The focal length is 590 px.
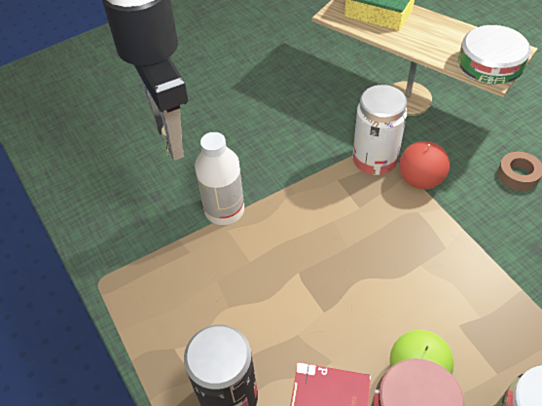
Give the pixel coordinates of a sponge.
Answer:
[379, 2]

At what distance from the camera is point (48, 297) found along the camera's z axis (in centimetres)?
145.5

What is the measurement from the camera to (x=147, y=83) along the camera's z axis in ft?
1.670

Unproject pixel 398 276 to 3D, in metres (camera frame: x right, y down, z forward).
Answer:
(0.161, 0.093, 0.756)

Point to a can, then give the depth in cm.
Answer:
(493, 55), 75.7 cm

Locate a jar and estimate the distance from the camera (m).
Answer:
[379,129], 0.779 m

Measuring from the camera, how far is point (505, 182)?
2.740 ft

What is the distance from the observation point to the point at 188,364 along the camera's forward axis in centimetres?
56.7

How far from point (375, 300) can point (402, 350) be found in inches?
4.19

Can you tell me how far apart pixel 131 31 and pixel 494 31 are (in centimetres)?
51.9

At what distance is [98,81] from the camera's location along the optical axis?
3.313 feet

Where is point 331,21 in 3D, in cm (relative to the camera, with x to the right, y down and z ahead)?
(8.8, -26.5, 87.1)

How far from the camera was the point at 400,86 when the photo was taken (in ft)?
3.146

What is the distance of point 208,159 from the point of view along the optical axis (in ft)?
2.394

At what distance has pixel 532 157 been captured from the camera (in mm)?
843
